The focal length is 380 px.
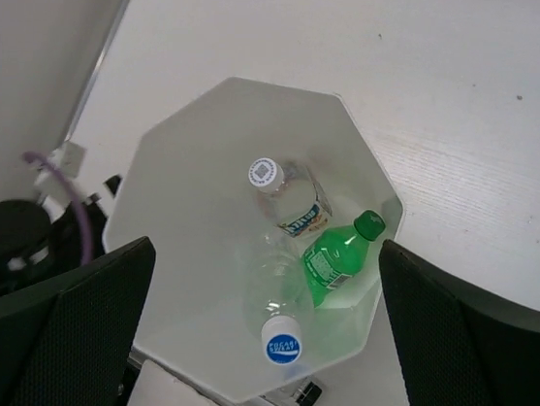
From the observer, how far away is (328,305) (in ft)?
1.618

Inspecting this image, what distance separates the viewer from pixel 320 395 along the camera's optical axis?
1.516 ft

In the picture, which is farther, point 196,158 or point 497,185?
point 497,185

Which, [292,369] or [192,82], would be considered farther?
[192,82]

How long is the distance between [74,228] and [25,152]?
46.6 cm

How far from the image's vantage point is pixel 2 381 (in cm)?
7.1

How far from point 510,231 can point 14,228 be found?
0.517 meters

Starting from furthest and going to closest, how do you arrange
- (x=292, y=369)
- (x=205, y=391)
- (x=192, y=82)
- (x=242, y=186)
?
(x=192, y=82)
(x=205, y=391)
(x=242, y=186)
(x=292, y=369)

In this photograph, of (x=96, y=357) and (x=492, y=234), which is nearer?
(x=96, y=357)

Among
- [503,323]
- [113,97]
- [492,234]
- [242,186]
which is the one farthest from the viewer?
[113,97]

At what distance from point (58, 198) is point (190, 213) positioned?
0.173 m

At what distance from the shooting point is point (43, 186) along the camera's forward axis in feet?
1.379

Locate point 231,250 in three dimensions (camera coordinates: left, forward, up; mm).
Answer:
(42, 419, -52)

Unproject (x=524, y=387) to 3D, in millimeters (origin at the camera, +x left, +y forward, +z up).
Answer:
(-41, 59, -30)

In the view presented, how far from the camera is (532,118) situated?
1.477 feet

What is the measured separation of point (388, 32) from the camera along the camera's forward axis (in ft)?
1.764

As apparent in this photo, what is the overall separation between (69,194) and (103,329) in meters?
0.354

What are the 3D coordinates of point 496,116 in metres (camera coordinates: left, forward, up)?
(-0.286, 0.466, 0.109)

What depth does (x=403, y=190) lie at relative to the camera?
49.3cm

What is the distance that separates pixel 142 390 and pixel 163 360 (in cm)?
38.1

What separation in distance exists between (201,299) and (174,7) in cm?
57.4

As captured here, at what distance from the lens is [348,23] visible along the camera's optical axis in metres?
0.562

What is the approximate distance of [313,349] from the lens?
279mm
